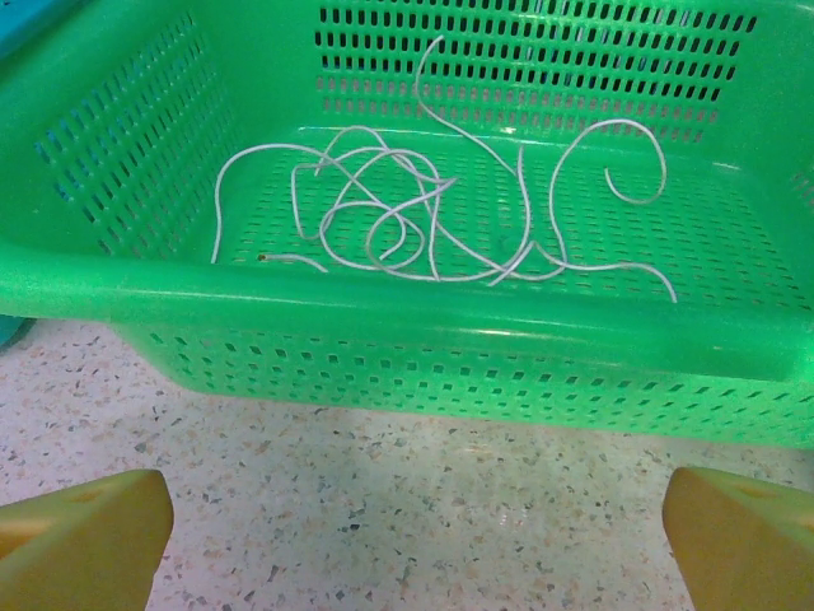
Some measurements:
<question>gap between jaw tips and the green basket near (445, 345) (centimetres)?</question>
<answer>2.9cm</answer>
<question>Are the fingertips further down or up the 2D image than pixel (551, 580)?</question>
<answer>up</answer>
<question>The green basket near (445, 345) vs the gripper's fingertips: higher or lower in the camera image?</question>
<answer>higher</answer>
